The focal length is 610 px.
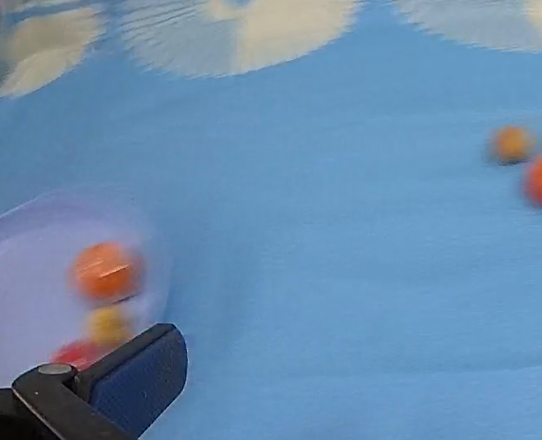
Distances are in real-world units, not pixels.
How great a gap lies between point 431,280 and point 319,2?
0.389m

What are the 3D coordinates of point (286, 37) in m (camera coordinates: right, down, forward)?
(0.012, -0.185, 0.608)

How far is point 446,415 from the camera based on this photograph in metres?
0.295

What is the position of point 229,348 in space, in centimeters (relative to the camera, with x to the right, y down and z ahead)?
(-2.6, 7.5, 35.6)

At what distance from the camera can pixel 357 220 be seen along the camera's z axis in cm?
41.2

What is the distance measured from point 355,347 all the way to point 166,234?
0.170m

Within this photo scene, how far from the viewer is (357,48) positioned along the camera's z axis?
572 mm

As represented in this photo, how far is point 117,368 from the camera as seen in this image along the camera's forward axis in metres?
0.110

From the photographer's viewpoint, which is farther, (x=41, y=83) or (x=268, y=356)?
(x=41, y=83)

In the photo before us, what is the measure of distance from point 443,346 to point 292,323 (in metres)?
0.089

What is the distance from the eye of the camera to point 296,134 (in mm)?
494

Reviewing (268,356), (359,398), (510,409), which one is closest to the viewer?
(510,409)

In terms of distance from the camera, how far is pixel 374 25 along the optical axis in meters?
0.595

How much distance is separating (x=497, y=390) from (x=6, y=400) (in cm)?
26.8

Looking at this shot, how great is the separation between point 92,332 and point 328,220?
17.3 cm

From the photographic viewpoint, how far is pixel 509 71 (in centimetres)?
50.2

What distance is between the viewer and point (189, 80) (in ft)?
1.931

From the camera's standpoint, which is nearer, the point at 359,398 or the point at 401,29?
the point at 359,398

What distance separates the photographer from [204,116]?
53.6 cm

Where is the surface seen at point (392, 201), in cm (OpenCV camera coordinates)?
(8.4, -1.3, 41.8)

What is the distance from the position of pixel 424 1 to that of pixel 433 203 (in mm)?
303

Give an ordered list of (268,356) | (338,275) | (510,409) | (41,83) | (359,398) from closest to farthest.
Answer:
(510,409)
(359,398)
(268,356)
(338,275)
(41,83)

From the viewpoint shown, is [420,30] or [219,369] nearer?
[219,369]
